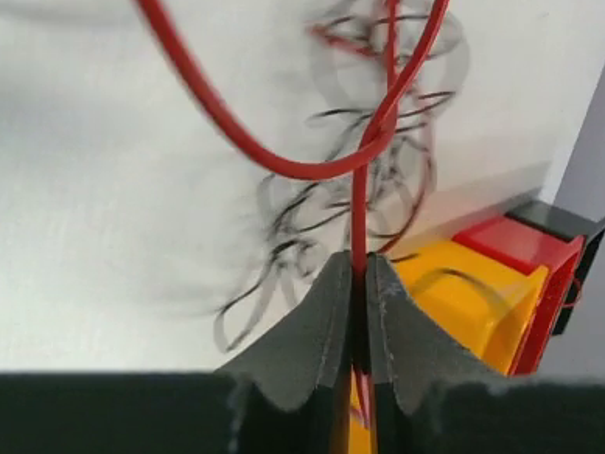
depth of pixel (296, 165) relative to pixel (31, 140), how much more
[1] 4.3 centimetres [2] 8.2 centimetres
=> 2
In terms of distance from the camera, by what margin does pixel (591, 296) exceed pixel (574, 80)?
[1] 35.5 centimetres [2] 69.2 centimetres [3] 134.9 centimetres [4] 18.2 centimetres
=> 4
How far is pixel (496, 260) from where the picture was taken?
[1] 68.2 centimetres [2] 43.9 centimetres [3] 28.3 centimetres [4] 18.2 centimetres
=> 2
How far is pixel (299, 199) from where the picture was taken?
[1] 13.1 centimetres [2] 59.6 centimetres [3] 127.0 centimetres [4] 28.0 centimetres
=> 4
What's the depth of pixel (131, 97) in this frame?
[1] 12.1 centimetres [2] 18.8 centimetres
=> 2
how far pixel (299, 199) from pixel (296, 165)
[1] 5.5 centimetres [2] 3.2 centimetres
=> 2
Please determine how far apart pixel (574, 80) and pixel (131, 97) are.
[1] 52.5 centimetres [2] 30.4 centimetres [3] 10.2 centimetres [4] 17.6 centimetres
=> 1
